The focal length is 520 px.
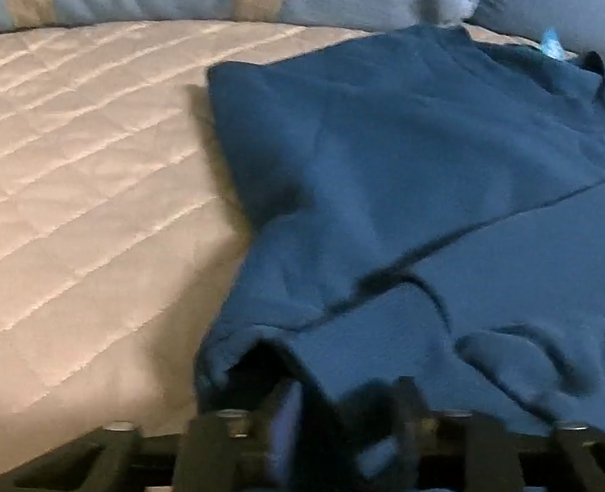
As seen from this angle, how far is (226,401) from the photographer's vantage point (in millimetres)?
156

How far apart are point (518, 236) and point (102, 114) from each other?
0.260m

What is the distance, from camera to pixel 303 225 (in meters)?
0.204

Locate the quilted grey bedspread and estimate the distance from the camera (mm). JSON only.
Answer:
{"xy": [27, 226], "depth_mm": 244}

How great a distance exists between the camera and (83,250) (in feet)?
0.774

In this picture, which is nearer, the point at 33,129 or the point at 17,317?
the point at 17,317

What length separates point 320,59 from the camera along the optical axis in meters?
0.335

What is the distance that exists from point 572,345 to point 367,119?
157 mm

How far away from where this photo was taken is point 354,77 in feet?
1.030

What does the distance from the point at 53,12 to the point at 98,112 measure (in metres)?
0.140

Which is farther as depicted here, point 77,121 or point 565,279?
point 77,121

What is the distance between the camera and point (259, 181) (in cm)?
24.9

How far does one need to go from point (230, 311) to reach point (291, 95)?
0.524ft

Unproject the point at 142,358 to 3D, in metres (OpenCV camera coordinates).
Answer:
(-0.065, 0.044, 0.199)

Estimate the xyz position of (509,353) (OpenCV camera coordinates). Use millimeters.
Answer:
(72, 37, 168)

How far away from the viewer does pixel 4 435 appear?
0.555 feet

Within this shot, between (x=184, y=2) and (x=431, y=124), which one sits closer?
(x=431, y=124)

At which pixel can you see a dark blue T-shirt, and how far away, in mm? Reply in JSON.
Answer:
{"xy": [492, 198], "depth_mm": 244}

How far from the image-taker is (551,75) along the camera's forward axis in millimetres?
343
